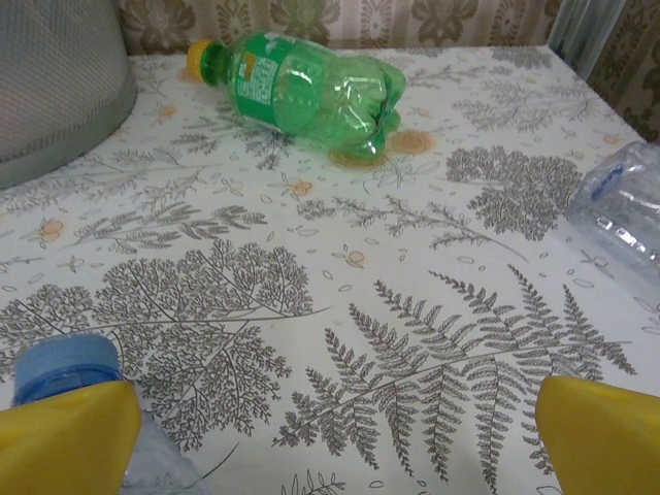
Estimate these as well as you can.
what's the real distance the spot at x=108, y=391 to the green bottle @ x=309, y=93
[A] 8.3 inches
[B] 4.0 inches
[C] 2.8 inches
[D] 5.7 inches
[A]
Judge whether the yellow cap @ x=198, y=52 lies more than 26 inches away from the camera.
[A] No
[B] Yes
[A]
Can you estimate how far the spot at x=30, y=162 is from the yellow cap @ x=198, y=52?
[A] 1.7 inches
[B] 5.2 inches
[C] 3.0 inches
[B]
